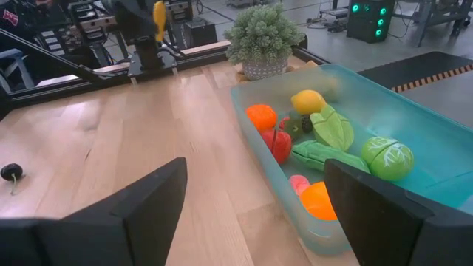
### What's the along-axis gap between the gripper tips and the tupperware at <436, 140>? Answer in m. No need to be exact.
0.15 m in the pointing direction.

### How far do I need to slide sideways to line up with the tupperware at <436, 140>? Answer in m. No need to be exact.
About 0.21 m right, I think.

